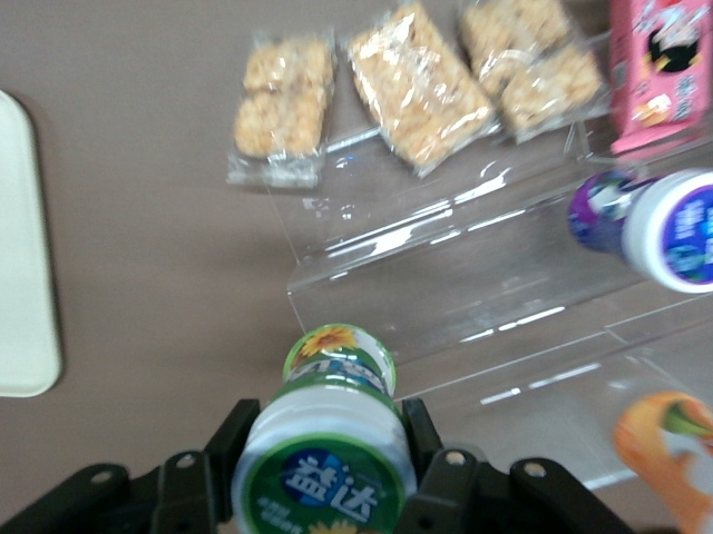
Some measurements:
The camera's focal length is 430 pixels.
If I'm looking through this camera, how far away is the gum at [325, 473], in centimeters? 11.4 centimeters
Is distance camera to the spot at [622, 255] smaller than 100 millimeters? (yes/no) No
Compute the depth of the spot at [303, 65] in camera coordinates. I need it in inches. 11.9 inches
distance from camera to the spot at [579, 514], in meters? 0.084 meters
